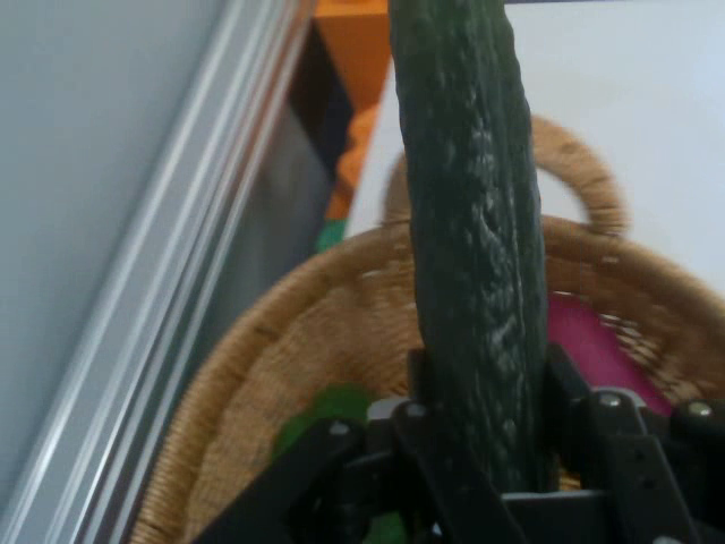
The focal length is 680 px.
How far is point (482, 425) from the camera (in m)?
0.153
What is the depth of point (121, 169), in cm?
48.4
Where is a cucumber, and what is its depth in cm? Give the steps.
Location: (477, 237)
Edge pixels: (413, 250), (542, 238)
Size in the image = sqrt((542 - 413)^2 + (250 - 238)^2) = 130 px
True size: about 3.0 cm
Distance from the camera = focal length * true size / size in the image = 680 * 3.0 / 130 = 15.7 cm
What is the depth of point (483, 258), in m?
0.151
